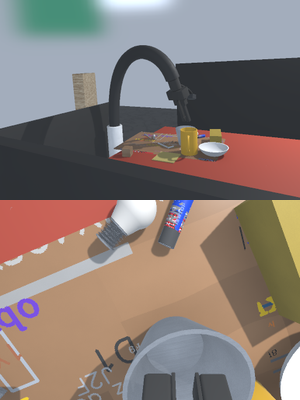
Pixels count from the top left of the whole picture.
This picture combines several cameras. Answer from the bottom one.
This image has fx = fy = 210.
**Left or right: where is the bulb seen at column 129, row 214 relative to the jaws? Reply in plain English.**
Relative to my fingers, the bulb seen at column 129, row 214 is on my left.

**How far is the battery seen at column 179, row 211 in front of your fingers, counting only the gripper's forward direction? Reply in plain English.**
The battery seen at column 179, row 211 lies ahead of the gripper tips, along the gripper axis, by 112 millimetres.

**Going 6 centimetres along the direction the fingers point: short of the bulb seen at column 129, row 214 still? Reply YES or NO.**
YES

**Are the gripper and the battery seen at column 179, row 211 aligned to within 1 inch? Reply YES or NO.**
NO

